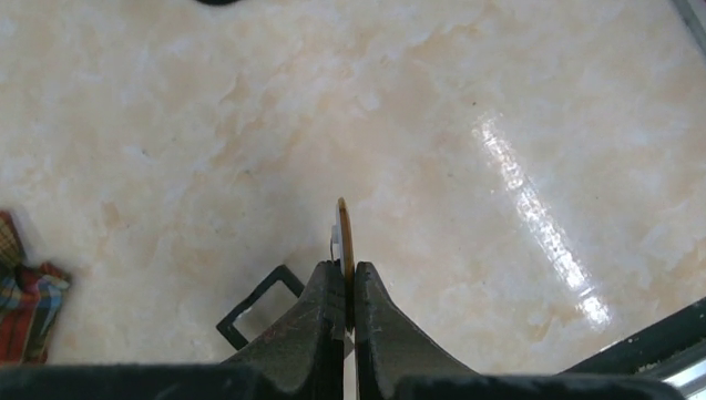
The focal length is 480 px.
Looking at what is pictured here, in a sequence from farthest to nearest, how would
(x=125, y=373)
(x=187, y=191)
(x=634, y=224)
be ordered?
(x=187, y=191) > (x=634, y=224) > (x=125, y=373)

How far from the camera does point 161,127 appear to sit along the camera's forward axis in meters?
0.369

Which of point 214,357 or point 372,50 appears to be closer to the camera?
point 372,50

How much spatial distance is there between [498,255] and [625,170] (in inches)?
4.19

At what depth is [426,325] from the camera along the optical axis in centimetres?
35.7

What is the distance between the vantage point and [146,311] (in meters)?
0.382

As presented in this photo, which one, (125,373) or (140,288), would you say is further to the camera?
(140,288)

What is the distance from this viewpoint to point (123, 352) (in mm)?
388

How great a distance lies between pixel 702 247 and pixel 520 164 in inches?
5.49

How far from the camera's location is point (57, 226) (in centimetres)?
38.6

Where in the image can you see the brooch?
[343,225]

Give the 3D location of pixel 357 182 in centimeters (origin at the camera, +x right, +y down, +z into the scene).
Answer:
(0.3, -1.3, 35.4)

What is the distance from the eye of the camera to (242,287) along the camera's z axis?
0.371 m

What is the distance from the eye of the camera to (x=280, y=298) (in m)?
0.368

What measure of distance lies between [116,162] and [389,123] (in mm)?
214

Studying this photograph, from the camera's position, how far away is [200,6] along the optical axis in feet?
1.172

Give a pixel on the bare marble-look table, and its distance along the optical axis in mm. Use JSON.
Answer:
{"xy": [512, 77], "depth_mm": 335}

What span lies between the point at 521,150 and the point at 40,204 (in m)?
0.375

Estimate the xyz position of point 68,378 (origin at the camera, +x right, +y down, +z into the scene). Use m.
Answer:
(-0.020, 0.012, 0.033)
